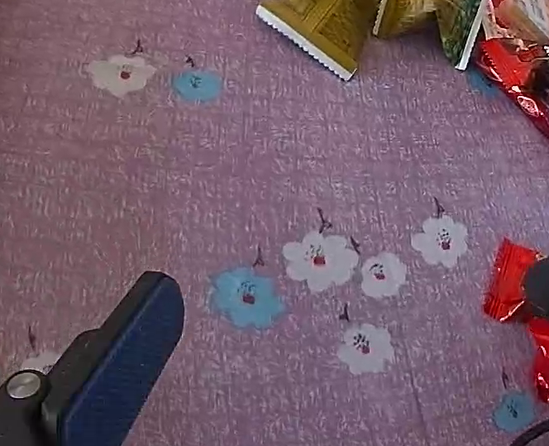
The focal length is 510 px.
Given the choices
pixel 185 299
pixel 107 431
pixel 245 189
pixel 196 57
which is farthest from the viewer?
pixel 196 57

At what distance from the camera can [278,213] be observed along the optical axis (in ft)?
0.609

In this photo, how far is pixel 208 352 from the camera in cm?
15.8

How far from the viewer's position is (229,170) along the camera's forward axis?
7.46 inches

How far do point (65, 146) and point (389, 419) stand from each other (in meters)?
0.147

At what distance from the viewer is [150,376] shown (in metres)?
0.104

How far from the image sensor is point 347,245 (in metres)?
0.185

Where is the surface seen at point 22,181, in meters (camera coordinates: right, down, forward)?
(-0.092, -0.011, 0.169)

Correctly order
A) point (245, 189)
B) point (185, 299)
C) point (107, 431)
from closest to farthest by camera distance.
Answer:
1. point (107, 431)
2. point (185, 299)
3. point (245, 189)

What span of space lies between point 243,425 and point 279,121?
0.118 metres

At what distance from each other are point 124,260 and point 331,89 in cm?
11.6

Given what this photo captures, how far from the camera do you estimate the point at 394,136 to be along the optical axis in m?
0.213

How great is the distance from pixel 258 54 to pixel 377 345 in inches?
5.23

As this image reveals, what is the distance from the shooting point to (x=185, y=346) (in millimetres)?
157

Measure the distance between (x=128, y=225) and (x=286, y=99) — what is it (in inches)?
3.37

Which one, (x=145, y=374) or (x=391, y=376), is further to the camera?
(x=391, y=376)

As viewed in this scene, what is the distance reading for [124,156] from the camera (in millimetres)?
182

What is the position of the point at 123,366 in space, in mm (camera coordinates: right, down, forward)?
(-30, 28, 94)

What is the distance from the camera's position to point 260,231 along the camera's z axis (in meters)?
0.181

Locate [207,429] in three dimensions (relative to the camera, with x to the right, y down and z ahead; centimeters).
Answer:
(-2.3, 6.3, 14.6)

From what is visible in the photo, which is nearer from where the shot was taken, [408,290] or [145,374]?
[145,374]

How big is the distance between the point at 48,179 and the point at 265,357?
0.316 feet

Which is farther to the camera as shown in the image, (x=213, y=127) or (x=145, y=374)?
(x=213, y=127)
